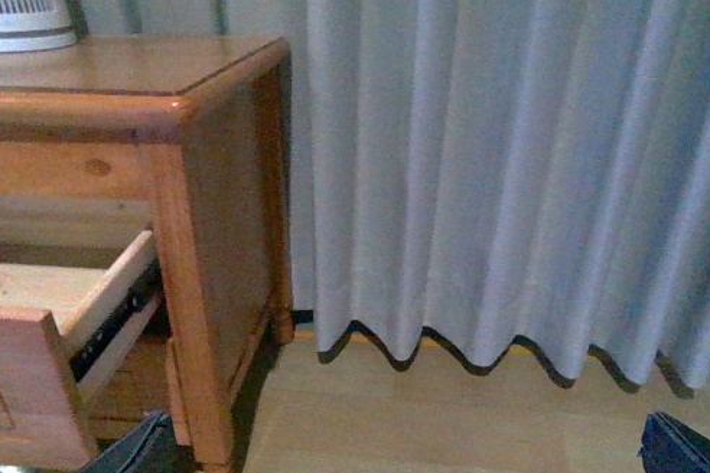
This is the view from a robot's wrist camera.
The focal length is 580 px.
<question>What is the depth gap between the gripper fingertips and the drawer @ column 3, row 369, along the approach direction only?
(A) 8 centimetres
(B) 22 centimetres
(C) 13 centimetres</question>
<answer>B</answer>
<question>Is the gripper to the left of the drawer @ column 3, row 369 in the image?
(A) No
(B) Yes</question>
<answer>A</answer>
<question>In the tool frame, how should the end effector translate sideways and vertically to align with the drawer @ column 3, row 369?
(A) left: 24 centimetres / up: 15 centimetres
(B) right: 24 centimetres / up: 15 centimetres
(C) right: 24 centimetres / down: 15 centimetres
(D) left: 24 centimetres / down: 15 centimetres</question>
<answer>D</answer>
